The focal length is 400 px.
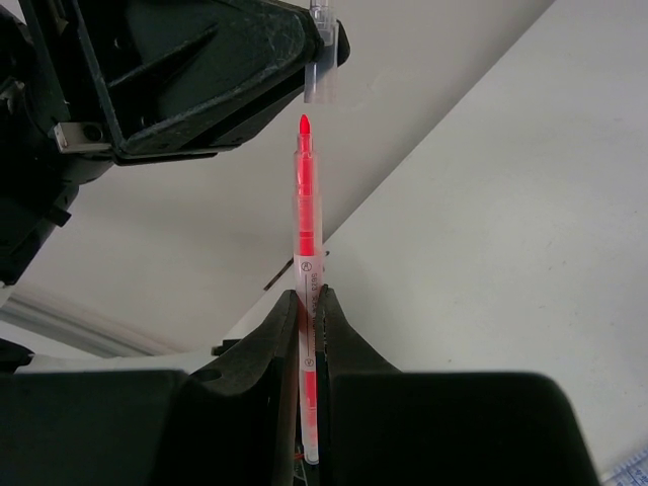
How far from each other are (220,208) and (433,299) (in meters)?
0.36

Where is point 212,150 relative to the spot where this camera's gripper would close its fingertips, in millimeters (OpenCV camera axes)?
(-46, -62, 31)

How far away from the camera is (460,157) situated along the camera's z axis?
53.9 cm

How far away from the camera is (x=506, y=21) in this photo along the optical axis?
0.59 metres

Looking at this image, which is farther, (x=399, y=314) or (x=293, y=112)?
(x=293, y=112)

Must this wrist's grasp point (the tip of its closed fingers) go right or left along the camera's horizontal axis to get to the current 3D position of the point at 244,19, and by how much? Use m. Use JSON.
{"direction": "left", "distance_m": 0.019}

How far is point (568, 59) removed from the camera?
484 millimetres

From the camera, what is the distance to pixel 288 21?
112mm

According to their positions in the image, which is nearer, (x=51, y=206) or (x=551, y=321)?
(x=51, y=206)

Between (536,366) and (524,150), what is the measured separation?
0.833 feet

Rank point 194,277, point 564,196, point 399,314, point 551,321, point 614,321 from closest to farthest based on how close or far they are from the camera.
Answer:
point 614,321, point 551,321, point 564,196, point 399,314, point 194,277

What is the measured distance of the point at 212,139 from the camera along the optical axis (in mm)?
166

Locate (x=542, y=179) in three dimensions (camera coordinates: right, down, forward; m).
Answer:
(0.229, -0.070, 0.420)

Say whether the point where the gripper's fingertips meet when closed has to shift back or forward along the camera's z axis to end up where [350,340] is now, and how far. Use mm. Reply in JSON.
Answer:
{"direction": "back", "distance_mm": 55}

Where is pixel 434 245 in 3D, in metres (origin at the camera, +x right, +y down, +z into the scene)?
(0.133, 0.000, 0.489)

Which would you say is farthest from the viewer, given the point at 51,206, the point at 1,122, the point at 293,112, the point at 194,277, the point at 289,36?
the point at 194,277

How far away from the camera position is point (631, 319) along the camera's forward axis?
0.30 meters

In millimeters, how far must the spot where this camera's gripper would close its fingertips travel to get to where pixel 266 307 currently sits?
570

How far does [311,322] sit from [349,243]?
1.717 feet

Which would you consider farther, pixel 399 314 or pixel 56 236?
pixel 56 236

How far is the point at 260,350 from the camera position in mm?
88

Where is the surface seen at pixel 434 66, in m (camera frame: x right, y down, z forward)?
(0.164, -0.270, 0.599)

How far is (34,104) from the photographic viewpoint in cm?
19.7

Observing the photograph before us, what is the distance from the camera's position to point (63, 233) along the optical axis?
59.2 centimetres

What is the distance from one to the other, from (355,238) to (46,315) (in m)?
0.51

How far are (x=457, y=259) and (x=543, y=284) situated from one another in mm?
104

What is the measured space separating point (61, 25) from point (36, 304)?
0.64m
